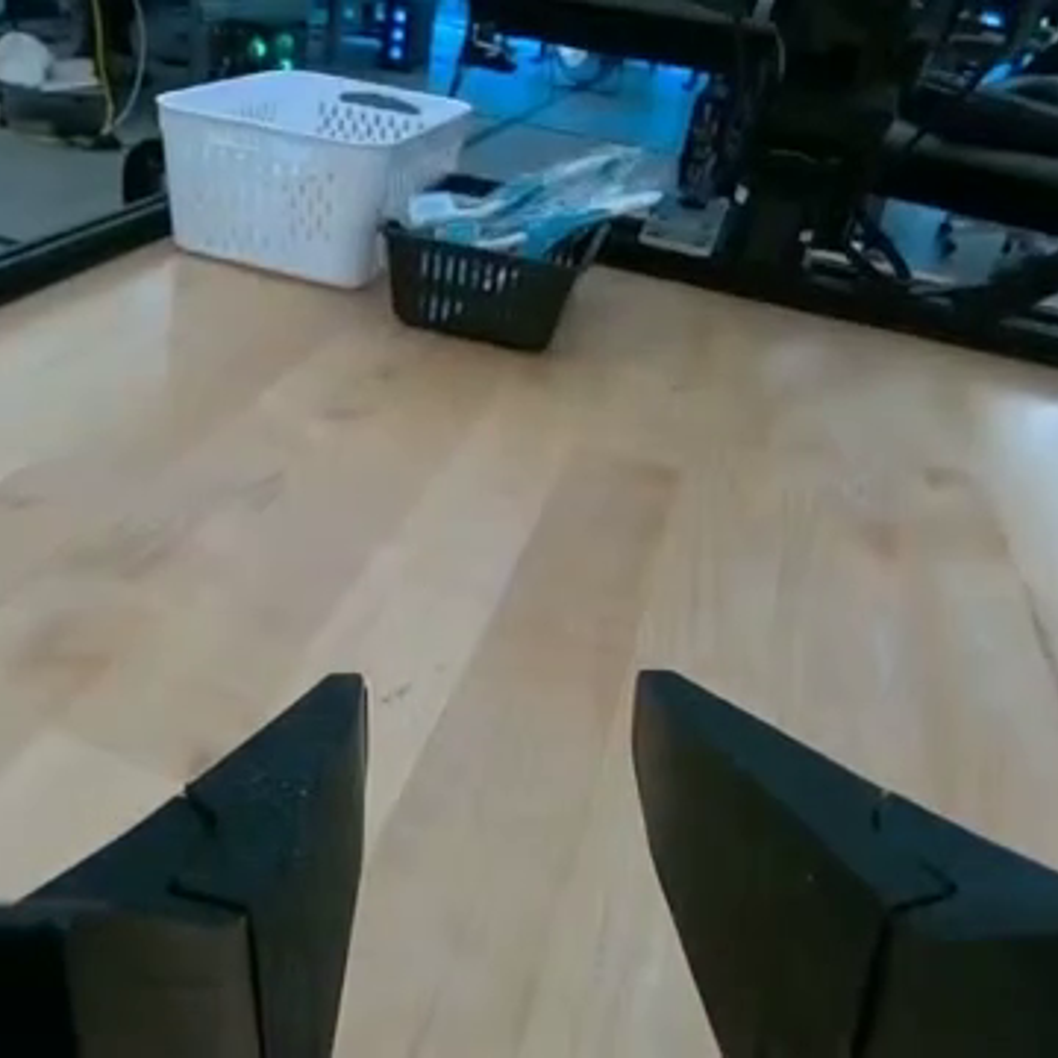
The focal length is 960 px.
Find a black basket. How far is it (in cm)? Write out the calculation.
Pixel: (489, 295)
Edge pixels: (392, 288), (571, 288)
Apparent size = 571 - 392 = 179 px
Real size: about 9.7 cm
Depth = focal length * real size / apparent size = 960 * 9.7 / 179 = 52.0 cm
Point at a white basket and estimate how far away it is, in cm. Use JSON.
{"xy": [304, 151], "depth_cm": 51.6}
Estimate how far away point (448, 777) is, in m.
0.259
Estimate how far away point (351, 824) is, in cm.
9.1
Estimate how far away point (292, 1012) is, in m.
0.071
